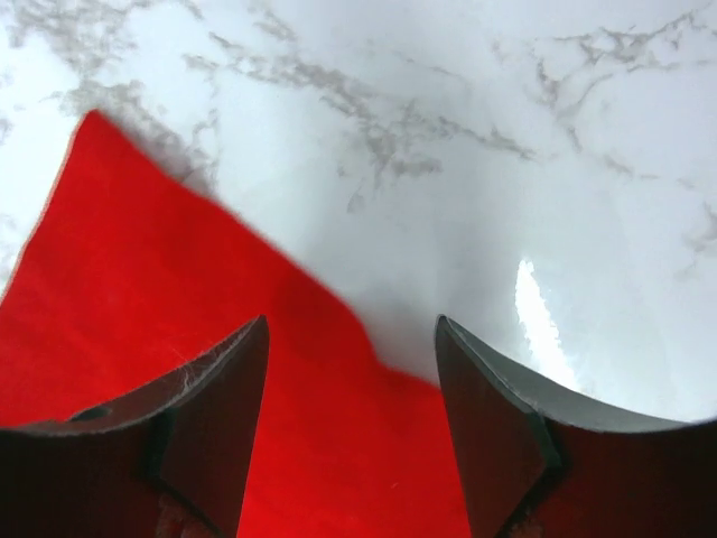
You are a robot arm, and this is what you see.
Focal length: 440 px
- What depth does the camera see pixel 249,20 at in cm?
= 14.2
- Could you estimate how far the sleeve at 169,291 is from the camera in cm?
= 16.3
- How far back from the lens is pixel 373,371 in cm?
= 15.9
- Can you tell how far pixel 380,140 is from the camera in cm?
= 14.2
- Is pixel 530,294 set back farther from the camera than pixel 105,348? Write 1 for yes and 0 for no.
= 0
